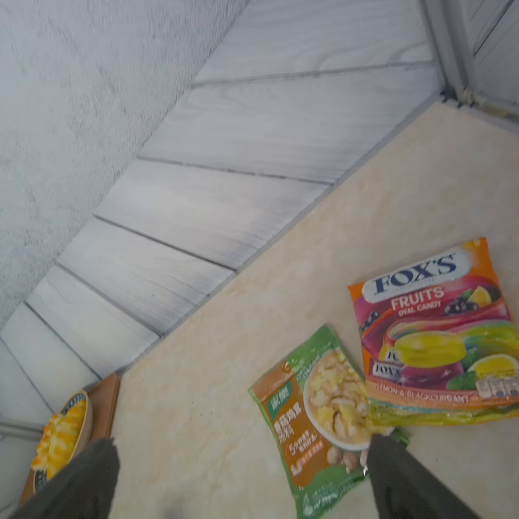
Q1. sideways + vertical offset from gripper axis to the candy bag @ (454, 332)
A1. Right 17.2 cm / down 5.8 cm

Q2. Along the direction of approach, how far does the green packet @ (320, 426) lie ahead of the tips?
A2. 14.0 cm

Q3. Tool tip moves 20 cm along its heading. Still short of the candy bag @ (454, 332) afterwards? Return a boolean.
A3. False

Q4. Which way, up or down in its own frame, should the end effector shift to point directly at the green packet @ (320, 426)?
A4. Down

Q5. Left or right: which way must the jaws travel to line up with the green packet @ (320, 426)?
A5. Right

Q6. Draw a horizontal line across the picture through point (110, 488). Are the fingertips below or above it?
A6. Above

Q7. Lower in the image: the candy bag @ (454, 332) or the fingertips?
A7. The fingertips

